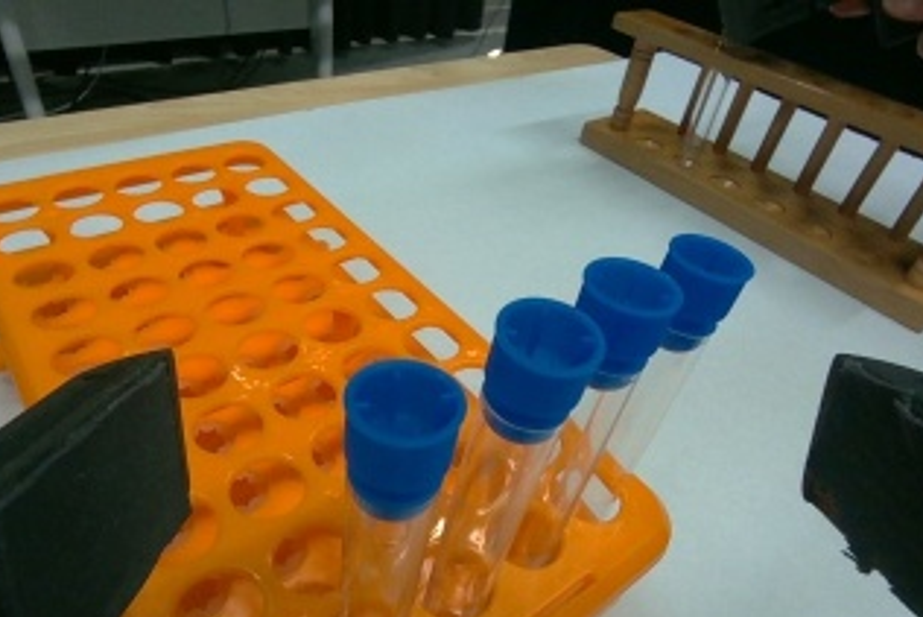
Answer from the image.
### If the wooden rack at pixel (906, 276) gets towed away from the middle of the image, which side goes first, left or right?
Options: left | right
right

### Starting at the test tube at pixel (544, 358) in the picture, which horizontal direction leads toward the blue cap at pixel (401, 396), left or right?
Options: left | right
left

### Does nudging the test tube toward the right edge of the picture mean closing in on the blue cap at pixel (401, 396) sideways?
Options: no | yes
no

